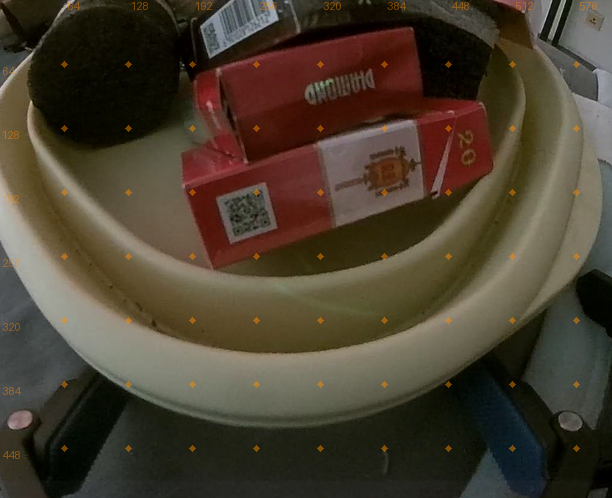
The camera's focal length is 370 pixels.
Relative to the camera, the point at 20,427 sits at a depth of 6.0 centimetres.
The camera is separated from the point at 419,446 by 10.1 centimetres.
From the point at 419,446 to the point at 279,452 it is 4.3 centimetres.
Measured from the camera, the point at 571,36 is 124.3 centimetres away.
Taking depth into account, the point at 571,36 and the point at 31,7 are 204.9 centimetres apart.
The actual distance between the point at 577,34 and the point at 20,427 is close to 211.2 centimetres.
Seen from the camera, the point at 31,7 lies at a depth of 18.1 centimetres.
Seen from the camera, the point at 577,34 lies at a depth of 121.0 centimetres.
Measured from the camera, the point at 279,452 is 9.9 centimetres away.
